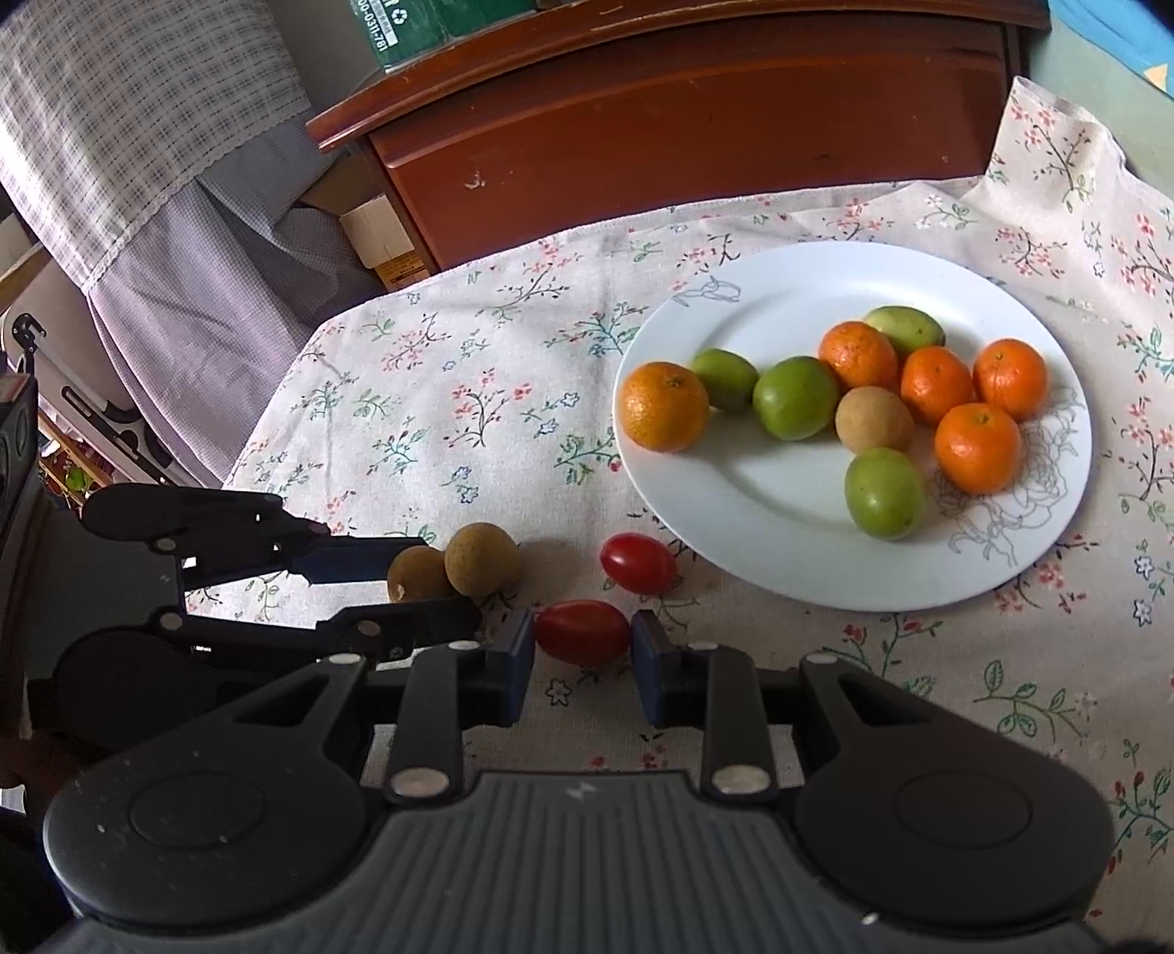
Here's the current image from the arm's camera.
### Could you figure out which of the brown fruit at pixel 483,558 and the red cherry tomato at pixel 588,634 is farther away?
brown fruit

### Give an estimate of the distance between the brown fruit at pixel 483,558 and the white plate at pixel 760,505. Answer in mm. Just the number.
98

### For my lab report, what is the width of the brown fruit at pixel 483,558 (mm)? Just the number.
27

